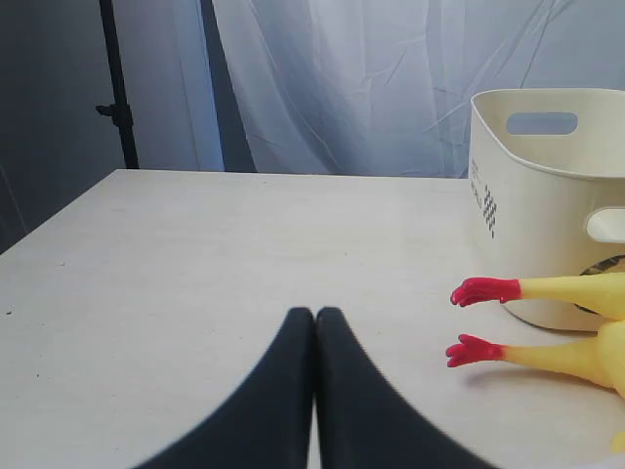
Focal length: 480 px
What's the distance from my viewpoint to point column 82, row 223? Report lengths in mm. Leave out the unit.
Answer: 598
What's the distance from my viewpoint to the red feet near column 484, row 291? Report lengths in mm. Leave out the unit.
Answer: 324
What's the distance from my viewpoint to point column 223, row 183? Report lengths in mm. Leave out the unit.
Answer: 690
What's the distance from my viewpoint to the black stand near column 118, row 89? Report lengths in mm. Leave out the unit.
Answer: 790
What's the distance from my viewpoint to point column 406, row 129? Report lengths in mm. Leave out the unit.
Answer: 819
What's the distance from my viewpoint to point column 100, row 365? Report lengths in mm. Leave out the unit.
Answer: 385
